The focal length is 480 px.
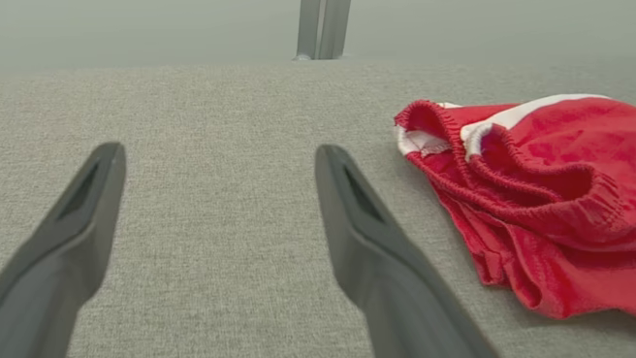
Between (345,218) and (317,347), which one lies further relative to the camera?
(317,347)

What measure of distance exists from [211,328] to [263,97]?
8.60 inches

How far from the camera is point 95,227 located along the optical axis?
0.245ft

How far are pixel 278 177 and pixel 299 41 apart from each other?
0.52m

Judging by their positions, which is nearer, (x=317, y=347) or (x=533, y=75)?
(x=317, y=347)

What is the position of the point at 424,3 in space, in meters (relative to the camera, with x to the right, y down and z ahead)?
(0.165, -0.278, 0.778)

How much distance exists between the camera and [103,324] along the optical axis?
0.21 metres

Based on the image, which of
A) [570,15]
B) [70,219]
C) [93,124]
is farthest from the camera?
[570,15]

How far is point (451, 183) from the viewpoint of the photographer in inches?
11.30

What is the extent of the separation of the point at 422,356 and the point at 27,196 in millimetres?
272

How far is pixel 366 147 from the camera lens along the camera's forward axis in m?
0.34

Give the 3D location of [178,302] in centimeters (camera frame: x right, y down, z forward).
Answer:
(-6.7, 6.0, 22.8)

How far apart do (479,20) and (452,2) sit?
61mm

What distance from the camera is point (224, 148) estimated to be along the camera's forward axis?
1.064 feet

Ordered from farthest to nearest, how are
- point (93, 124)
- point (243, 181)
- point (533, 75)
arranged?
1. point (533, 75)
2. point (93, 124)
3. point (243, 181)

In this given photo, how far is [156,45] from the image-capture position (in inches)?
28.30

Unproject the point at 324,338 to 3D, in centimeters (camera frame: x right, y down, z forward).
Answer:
(0.2, 7.1, 22.7)

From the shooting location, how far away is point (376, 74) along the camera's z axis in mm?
460

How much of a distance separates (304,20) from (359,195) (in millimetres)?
710

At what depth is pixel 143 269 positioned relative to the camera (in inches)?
9.34

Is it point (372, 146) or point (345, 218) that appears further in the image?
point (372, 146)

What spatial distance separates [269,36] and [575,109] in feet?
1.73

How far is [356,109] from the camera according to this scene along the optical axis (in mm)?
389
